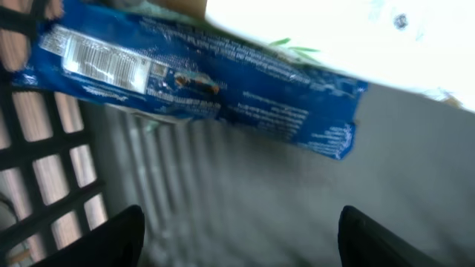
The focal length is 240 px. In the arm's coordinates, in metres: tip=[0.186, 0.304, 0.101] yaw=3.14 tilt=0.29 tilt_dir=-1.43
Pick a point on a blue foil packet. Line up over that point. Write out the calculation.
Blue foil packet: pixel (152, 65)
Going straight down, the gripper lands at: (242, 163)
Offset right in the picture ~ -0.042 m
Offset up in the picture ~ 0.063 m
Picture right, in the arm's axes = (cos(yaw), sin(yaw)) = (cos(3.14), sin(3.14)) = (-1.000, 0.002)
Picture up, in the arm's axes = (-sin(yaw), cos(yaw)) = (-0.002, -1.000)
Move = offset right * picture right + offset up * picture up = -0.042 * (-1.000, 0.002) + 0.063 * (-0.002, -1.000) = (0.042, -0.063) m
New position = tip + move = (0.186, 0.304) + (0.042, -0.063) = (0.228, 0.241) m
Length of the move = sqrt(0.042**2 + (-0.063)**2) = 0.076 m
Lined up before the move (within 0.02 m)? 0.076 >= 0.02, so no
